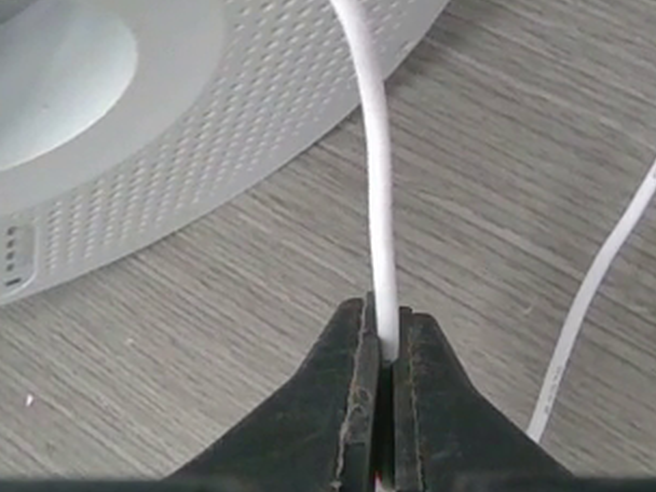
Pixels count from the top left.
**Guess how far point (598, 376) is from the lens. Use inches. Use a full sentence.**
Point (598, 376) sits 8.6 in from the camera.

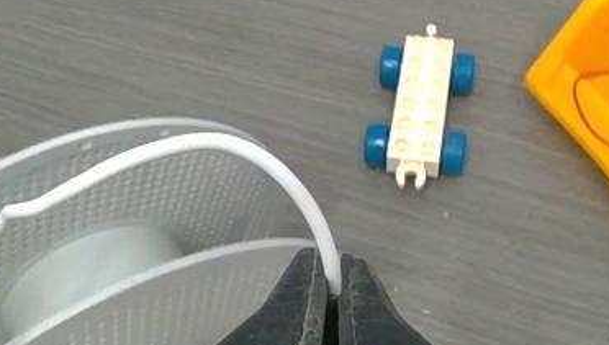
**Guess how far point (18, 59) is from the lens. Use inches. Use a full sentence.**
Point (18, 59) sits 21.2 in from the camera.

